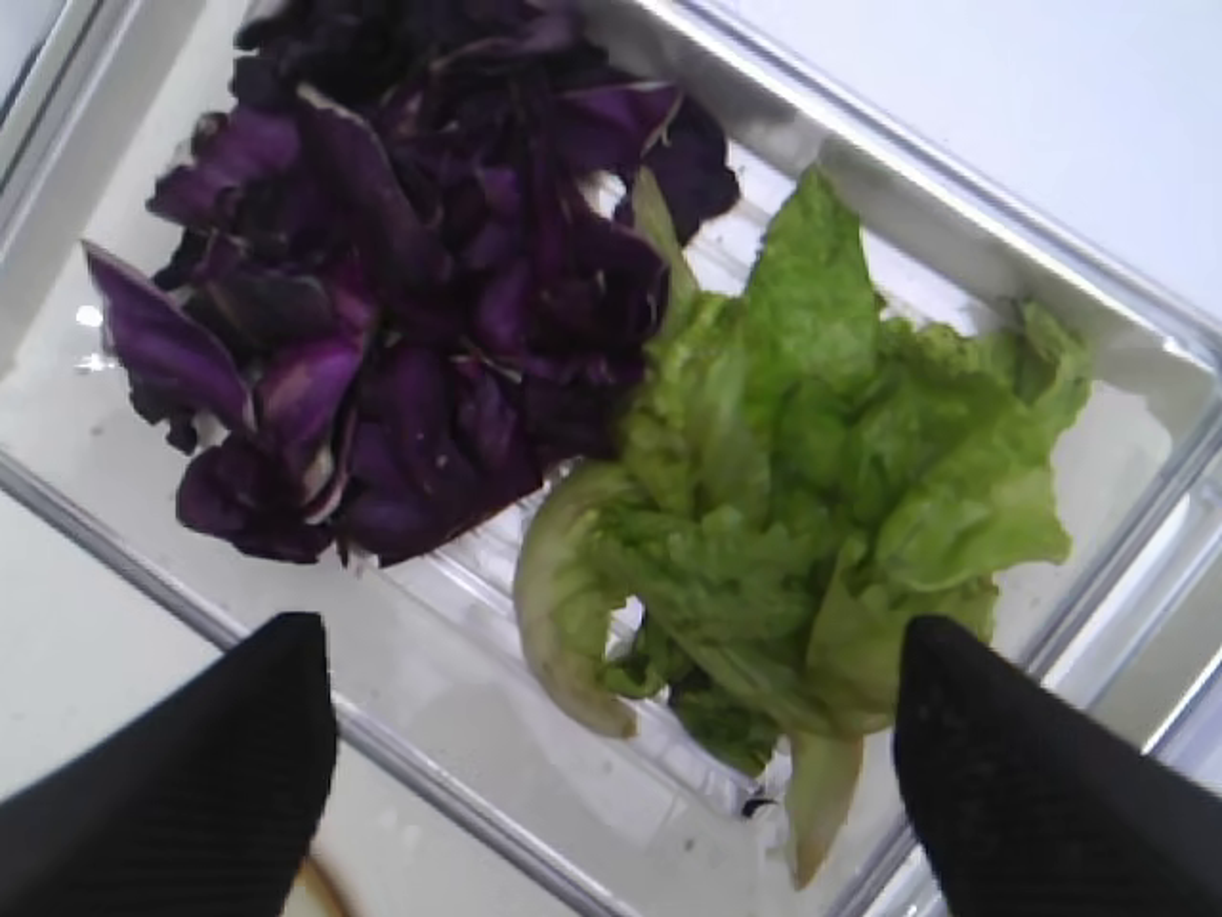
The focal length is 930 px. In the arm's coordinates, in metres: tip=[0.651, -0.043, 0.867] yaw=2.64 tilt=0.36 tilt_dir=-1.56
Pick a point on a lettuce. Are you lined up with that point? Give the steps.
Lettuce: pixel (821, 497)
Going straight down, the gripper lands at: (666, 589)
Gap right in the image ≈ 0.028 m
Gap up in the image ≈ 0.018 m
Image right, in the arm's axes = (cos(yaw), sin(yaw)) = (cos(2.64), sin(2.64)) = (-0.877, 0.481)
Image up, in the arm's axes = (-sin(yaw), cos(yaw)) = (-0.481, -0.877)
Move = gap right × image right + gap up × image up = 0.028 × (-0.877, 0.481) + 0.018 × (-0.481, -0.877) = (-0.033, -0.002) m
Goal = tip + move = (0.651, -0.043) + (-0.033, -0.002) = (0.618, -0.045) m
Distance to move = √((-0.033)² + (-0.002)²) = 0.033 m
Lined up (within 0.02 m)? 0.033 ≥ 0.02, so no
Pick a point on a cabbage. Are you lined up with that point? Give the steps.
Cabbage: pixel (403, 325)
Going straight down, the gripper lands at: (666, 589)
Gap right in the image ≈ -0.054 m
Gap up in the image ≈ 0.049 m
Image right, in the arm's axes = (cos(yaw), sin(yaw)) = (cos(2.64), sin(2.64)) = (-0.877, 0.481)
Image up, in the arm's axes = (-sin(yaw), cos(yaw)) = (-0.481, -0.877)
Move = gap right × image right + gap up × image up = -0.054 × (-0.877, 0.481) + 0.049 × (-0.481, -0.877) = (0.024, -0.069) m
Goal = tip + move = (0.651, -0.043) + (0.024, -0.069) = (0.675, -0.112) m
Distance to move = √(0.024² + (-0.069)²) = 0.073 m
Lined up (within 0.02 m)? 0.073 ≥ 0.02, so no
